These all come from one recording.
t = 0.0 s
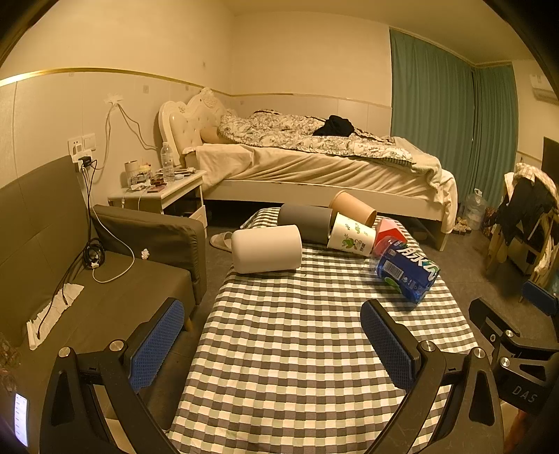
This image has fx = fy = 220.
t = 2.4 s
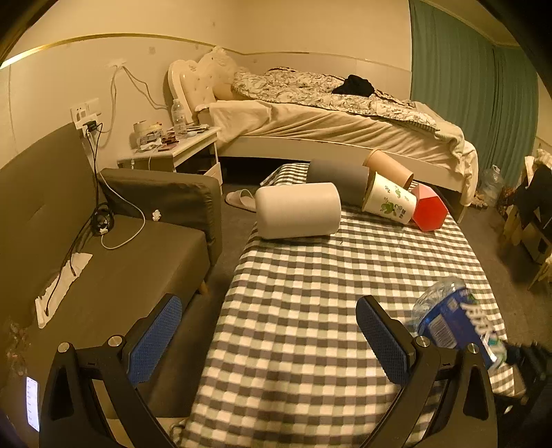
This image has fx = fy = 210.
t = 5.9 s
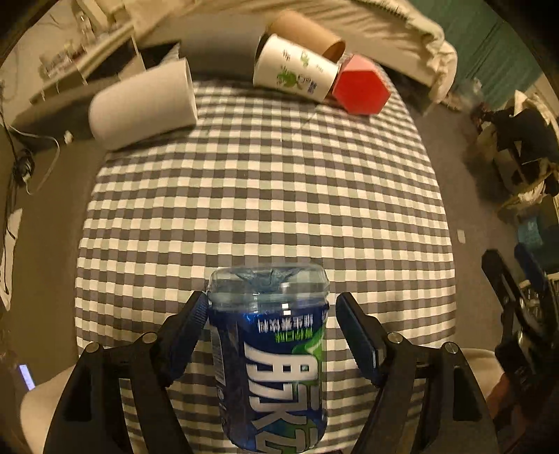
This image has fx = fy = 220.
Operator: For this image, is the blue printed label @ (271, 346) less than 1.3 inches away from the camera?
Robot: Nope
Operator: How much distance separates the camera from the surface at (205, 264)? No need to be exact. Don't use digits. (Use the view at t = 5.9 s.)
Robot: Six inches
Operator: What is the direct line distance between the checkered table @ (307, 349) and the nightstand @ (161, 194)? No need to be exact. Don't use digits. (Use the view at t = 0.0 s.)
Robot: Thirty-five inches
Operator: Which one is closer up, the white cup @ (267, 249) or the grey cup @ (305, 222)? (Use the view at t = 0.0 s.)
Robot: The white cup
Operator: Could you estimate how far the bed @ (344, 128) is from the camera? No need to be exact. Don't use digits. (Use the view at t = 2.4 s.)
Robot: Forty-one inches
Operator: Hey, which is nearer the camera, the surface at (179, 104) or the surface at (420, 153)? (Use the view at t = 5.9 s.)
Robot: The surface at (179, 104)
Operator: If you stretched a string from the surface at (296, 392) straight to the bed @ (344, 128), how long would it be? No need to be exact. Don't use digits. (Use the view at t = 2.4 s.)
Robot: Forty-eight inches
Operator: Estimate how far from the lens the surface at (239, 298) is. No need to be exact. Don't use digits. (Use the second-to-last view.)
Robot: Eight inches
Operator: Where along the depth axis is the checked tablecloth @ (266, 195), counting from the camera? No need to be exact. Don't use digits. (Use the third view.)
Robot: Seven inches
